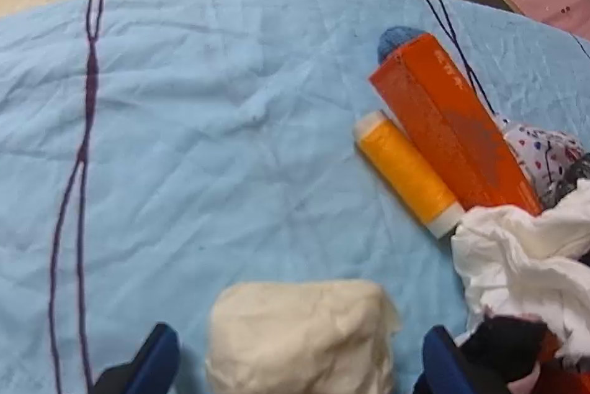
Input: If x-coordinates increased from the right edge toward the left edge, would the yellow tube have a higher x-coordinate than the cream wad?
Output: no
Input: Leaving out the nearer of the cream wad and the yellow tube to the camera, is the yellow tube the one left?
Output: yes
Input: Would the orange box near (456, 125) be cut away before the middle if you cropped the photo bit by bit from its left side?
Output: no
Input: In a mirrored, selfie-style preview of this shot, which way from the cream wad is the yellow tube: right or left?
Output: left
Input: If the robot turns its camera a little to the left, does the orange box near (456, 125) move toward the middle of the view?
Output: no
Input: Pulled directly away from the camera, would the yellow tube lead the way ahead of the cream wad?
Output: yes
